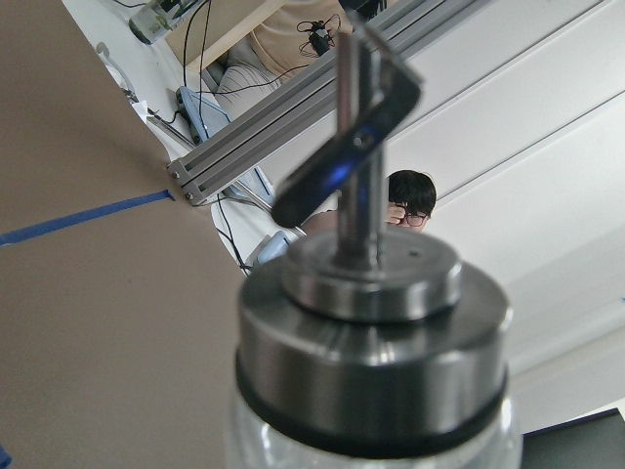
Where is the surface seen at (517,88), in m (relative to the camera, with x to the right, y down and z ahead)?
(1.022, -0.727, 2.268)

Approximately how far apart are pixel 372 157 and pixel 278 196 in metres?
0.040

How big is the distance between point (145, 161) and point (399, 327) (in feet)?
1.618

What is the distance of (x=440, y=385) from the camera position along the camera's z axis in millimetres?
148

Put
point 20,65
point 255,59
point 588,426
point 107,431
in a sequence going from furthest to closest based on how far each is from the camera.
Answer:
1. point 255,59
2. point 588,426
3. point 20,65
4. point 107,431

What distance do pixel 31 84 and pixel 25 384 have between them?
0.316 m

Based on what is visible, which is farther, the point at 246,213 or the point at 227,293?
the point at 246,213

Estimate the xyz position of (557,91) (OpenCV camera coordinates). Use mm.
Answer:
(1212, -705, 2244)

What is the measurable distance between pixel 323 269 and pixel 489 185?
2.422 m

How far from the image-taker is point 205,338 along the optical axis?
48.8 centimetres

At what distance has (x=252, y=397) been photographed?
168 mm

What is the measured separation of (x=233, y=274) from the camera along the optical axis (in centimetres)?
61.6

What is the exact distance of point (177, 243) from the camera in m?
0.536

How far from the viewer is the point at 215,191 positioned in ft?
1.951

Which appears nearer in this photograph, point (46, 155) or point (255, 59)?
point (46, 155)

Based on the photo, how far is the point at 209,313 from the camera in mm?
520

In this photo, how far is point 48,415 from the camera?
297 mm

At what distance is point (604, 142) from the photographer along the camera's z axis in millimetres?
2264

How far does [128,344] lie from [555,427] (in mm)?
669

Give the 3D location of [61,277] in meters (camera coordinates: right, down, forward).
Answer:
(-0.204, 0.036, 0.365)

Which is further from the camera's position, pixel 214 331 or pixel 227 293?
pixel 227 293

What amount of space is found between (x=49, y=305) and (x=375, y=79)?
0.311 m

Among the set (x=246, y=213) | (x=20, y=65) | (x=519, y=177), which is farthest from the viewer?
(x=519, y=177)
